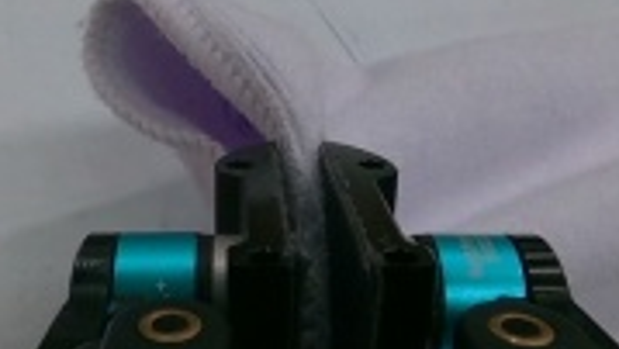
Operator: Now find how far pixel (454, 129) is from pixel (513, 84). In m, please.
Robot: Roughly 0.024 metres
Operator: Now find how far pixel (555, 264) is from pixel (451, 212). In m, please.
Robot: Roughly 0.101 metres
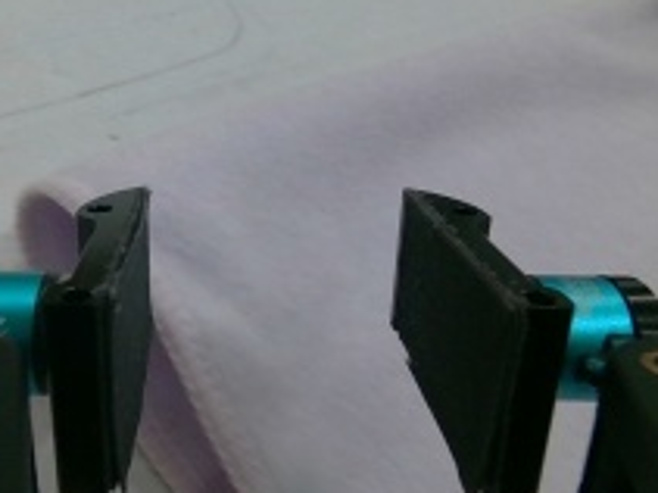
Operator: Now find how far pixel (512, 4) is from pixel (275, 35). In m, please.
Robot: Roughly 0.134 metres
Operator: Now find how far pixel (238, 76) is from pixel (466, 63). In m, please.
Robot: Roughly 0.092 metres
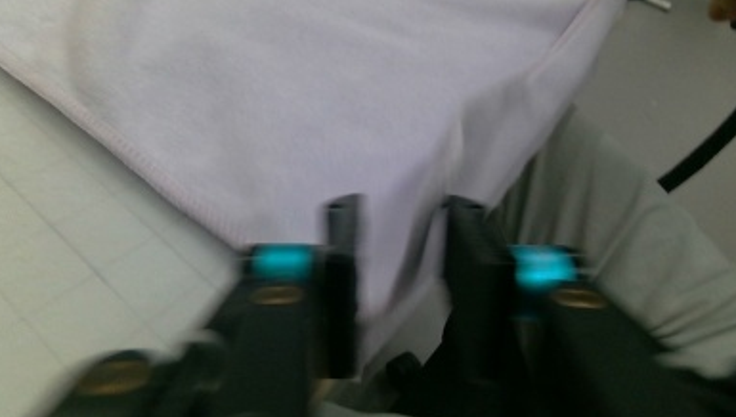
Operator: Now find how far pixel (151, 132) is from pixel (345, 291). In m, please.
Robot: Roughly 0.113 metres
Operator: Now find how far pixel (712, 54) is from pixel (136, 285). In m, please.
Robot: Roughly 2.884 metres
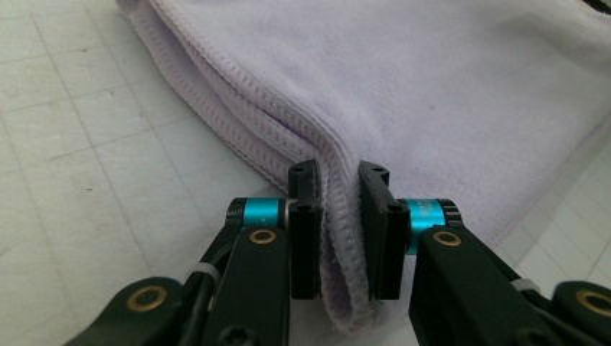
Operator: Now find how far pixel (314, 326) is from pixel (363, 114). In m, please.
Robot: Roughly 0.091 metres
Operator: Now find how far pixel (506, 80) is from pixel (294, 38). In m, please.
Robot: Roughly 0.151 metres
